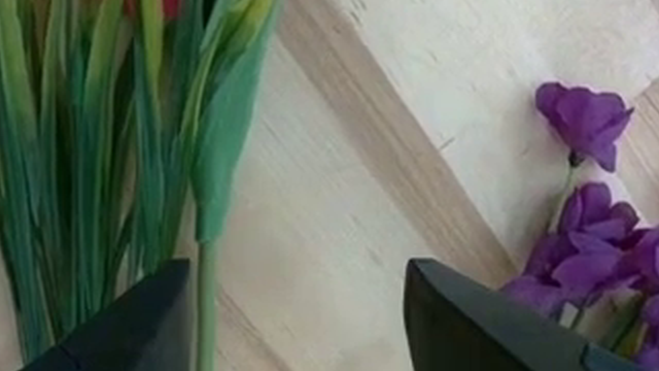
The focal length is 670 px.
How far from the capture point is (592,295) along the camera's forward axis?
192mm

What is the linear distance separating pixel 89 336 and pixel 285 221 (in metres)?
0.113

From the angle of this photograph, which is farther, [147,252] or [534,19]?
[534,19]

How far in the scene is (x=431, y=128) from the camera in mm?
197

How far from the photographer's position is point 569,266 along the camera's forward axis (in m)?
0.188

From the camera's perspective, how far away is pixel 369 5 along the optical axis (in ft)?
0.620

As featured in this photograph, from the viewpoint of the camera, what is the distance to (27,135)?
145 mm

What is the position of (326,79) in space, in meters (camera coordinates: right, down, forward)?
(-0.001, -0.030, 0.186)

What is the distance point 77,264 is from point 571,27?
0.515ft

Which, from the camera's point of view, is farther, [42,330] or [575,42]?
[575,42]

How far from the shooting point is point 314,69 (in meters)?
0.185

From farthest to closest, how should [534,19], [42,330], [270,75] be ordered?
[534,19]
[270,75]
[42,330]

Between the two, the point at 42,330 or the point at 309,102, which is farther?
the point at 309,102

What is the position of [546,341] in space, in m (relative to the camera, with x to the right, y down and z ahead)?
(0.025, 0.018, 0.080)

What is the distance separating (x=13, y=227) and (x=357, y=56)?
0.101 m

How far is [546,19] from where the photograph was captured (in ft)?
0.675

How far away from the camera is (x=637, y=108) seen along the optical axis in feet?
0.712

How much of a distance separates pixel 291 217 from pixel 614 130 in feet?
0.314

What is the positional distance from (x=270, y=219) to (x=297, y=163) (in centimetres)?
1.7

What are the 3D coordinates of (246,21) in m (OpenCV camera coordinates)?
(-0.019, -0.037, 0.148)

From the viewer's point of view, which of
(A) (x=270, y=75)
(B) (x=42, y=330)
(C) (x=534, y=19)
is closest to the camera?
(B) (x=42, y=330)

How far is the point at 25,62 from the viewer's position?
0.469 ft
